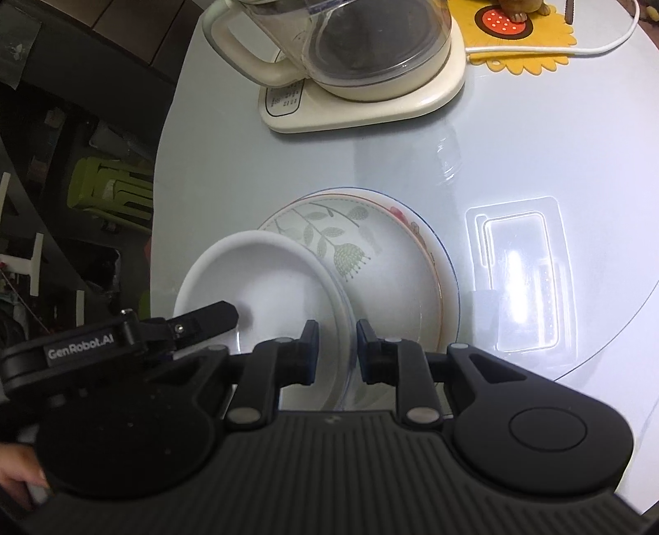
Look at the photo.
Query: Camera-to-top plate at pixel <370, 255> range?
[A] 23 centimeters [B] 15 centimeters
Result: A
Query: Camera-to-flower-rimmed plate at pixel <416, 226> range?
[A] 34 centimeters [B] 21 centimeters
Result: B
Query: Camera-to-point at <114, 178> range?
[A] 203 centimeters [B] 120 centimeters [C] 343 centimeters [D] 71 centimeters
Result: B
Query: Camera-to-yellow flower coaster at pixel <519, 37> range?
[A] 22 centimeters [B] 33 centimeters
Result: A
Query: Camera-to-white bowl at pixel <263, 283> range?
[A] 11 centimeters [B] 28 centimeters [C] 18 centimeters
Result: C
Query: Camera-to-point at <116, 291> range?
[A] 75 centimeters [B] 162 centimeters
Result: B
